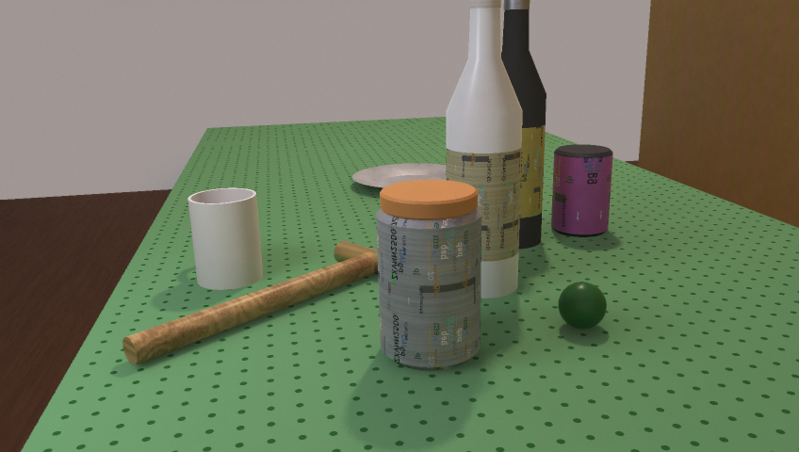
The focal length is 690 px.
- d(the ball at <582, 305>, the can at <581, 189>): 29.7 cm
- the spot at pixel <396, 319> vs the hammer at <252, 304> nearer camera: the spot at pixel <396, 319>
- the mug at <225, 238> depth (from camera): 72.7 cm
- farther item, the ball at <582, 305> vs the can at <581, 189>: the can
